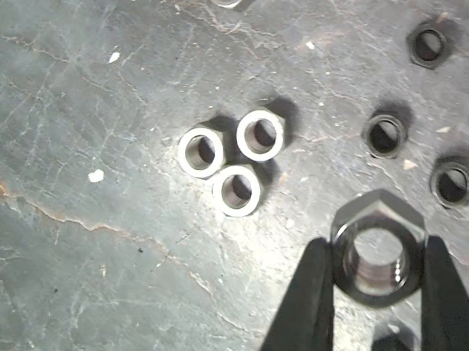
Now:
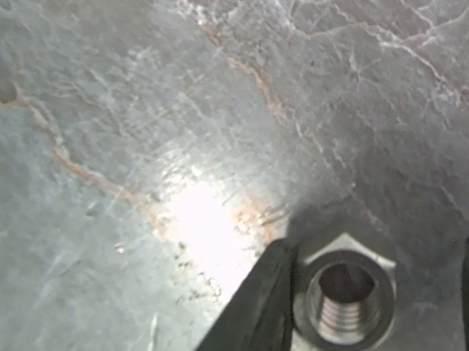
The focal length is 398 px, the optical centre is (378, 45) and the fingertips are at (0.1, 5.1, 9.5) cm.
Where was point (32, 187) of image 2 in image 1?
out of view
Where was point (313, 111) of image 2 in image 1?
out of view
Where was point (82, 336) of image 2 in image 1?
[121, 42]
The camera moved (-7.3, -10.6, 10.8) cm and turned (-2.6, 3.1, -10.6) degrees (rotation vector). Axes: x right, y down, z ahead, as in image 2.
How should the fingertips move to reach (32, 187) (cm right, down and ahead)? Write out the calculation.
Match in image 1: out of view, so can't triangulate
Estimated depth ≈ 10.0 cm
Right of the camera ≈ -8.7 cm
Down from the camera ≈ 3.4 cm
From the fingertips = (right, down, depth) − fingertips = (-8.7, 3.4, 10.0) − (0.1, 5.1, 9.5) = (-8.8, -1.7, 0.5) cm
Between the fingers? no
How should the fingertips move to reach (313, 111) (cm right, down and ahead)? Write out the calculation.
Match in image 1: out of view, so can't triangulate
Estimated depth ≈ 10.1 cm
Right of the camera = (x − centre x) × depth / focal length = (313 − 378) × 10.1 / 398 = -1.6 cm
Down from the camera = (y − centre y) × depth / focal length = (111 − 45) × 10.1 / 398 = 1.7 cm
From the fingertips = (right, down, depth) − fingertips = (-1.6, 1.7, 10.1) − (0.1, 5.1, 9.5) = (-1.7, -3.4, 0.6) cm
Between the fingers? no
